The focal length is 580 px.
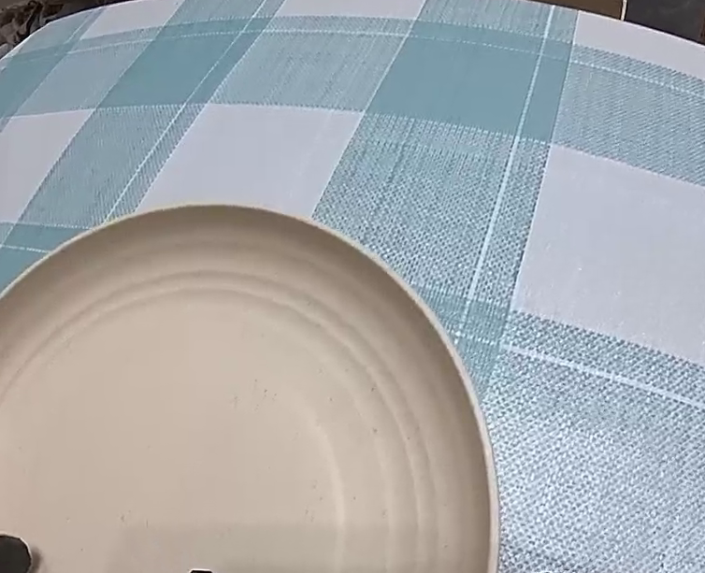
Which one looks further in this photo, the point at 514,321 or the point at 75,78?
the point at 75,78

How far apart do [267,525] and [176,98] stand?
0.682 feet

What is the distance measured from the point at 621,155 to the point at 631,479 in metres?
0.122

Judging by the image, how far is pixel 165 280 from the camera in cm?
18.2

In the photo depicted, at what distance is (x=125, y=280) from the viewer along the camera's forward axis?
18.4 centimetres

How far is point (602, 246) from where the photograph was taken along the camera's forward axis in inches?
7.00

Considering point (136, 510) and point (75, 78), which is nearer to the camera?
point (136, 510)

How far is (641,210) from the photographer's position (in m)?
0.183

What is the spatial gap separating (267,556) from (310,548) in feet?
0.040

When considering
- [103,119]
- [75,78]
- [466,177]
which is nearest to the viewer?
[466,177]

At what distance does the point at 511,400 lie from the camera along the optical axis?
0.156 m

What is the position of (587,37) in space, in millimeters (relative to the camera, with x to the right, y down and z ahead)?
(106, -125, 239)

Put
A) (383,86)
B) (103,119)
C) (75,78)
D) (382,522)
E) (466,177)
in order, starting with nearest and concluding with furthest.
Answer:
(382,522) → (466,177) → (383,86) → (103,119) → (75,78)

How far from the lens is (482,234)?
0.614 feet

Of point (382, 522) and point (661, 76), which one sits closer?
point (382, 522)

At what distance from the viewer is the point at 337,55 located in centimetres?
25.4

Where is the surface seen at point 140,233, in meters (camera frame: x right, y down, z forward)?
(-0.069, -0.020, 0.182)

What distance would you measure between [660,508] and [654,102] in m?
0.167

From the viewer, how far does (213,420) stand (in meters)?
0.160

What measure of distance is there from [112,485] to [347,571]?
79mm

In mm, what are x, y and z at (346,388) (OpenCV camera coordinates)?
(-2, 27, 154)

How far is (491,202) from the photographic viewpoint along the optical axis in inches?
7.63

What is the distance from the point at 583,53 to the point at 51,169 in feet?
0.833
